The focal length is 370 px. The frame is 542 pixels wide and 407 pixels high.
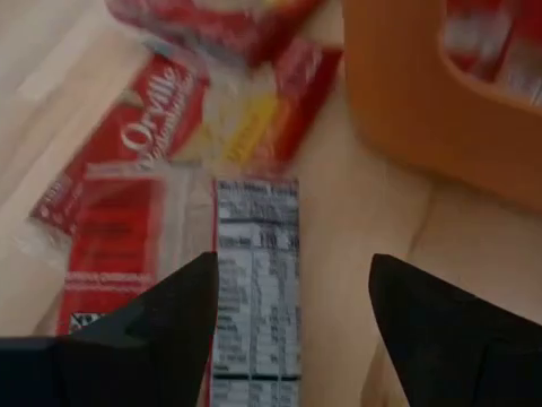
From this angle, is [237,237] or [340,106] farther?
[340,106]

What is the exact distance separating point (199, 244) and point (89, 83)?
5.52 inches

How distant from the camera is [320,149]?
200mm

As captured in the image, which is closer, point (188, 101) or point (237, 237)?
point (237, 237)

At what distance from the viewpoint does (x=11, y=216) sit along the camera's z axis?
196 mm

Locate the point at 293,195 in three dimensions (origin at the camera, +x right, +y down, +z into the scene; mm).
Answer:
(10, -4, 166)

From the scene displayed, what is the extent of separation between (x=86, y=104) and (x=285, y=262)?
163 mm

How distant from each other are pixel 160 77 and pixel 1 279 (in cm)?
13.6

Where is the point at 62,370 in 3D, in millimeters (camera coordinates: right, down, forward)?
(-21, 17, 36)

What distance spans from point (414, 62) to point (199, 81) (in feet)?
0.396

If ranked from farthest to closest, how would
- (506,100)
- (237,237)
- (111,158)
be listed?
(111,158)
(237,237)
(506,100)

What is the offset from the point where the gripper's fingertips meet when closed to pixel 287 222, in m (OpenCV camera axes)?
(-0.001, -0.012, 0.052)

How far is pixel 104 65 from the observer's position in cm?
23.5

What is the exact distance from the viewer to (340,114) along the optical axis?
207 mm

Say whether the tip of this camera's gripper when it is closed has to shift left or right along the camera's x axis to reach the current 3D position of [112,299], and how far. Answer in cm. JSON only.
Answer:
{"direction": "left", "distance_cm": 7.9}

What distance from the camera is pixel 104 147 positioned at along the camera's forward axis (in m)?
0.195

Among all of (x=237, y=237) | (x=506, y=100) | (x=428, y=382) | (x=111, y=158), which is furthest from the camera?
(x=111, y=158)

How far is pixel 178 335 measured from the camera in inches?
2.76

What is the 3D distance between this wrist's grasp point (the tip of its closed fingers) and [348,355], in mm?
74

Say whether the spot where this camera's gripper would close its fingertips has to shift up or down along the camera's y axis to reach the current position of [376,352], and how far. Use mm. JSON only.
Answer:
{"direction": "down", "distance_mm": 45}

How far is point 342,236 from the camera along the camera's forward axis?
18.1 cm

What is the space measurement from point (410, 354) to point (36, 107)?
0.810 ft

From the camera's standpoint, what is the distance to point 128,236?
0.559 ft

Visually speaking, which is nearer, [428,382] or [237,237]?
[428,382]

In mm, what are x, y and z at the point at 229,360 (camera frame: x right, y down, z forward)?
(-16, 61, 141)

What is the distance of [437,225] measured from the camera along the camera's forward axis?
180 mm

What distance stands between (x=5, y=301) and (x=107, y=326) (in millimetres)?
159
